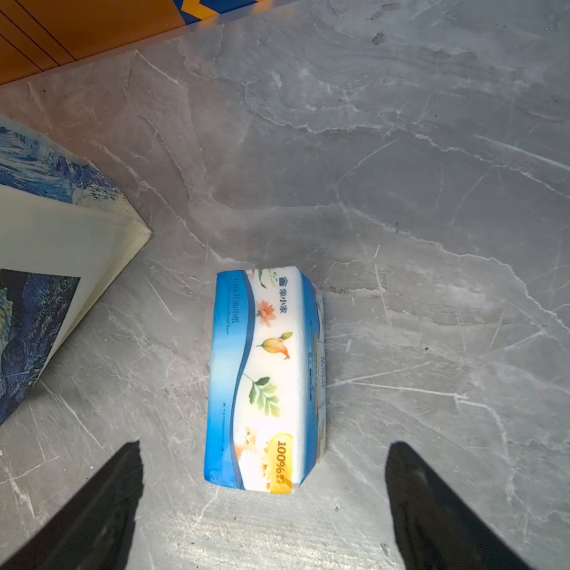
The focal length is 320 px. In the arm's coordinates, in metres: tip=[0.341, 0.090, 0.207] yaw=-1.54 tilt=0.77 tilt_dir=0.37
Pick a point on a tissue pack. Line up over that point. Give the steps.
Tissue pack: at (266, 394)
Going straight down, the gripper lands at: (337, 401)
Offset right in the picture ≈ -0.035 m
Offset up in the picture ≈ 0.010 m
Picture right, in the arm's axes = (cos(yaw), sin(yaw)) = (cos(-1.54), sin(-1.54)) = (0.031, -1.000)
Picture up, in the arm's axes = (-sin(yaw), cos(yaw)) = (1.000, 0.031)
Move = offset right × picture right + offset up × picture up = -0.035 × (0.031, -1.000) + 0.010 × (1.000, 0.031) = (0.009, 0.035) m
Goal = tip + move = (0.341, 0.090) + (0.009, 0.035) = (0.350, 0.125) m
Distance to move = √(0.009² + 0.035²) = 0.036 m
Already lined up (within 0.02 m)? 0.036 ≥ 0.02, so no
